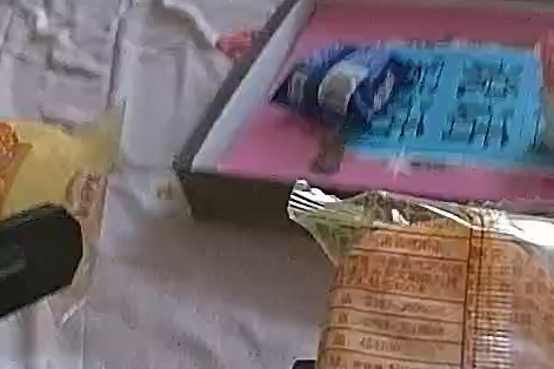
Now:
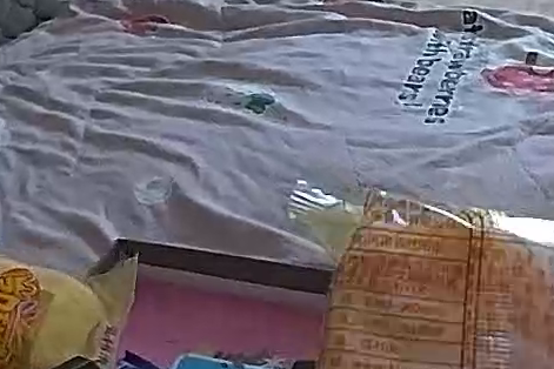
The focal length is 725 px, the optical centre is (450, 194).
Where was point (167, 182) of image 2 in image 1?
out of view
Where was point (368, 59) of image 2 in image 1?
out of view
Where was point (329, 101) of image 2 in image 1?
out of view
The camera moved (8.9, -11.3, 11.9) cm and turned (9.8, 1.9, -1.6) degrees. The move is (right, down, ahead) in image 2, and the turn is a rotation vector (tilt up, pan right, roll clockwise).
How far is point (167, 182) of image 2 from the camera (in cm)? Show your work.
Match in image 1: out of view, so can't triangulate
Depth ~ 51.6 cm
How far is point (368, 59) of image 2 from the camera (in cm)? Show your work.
Match in image 1: out of view, so can't triangulate
Depth ~ 69.9 cm
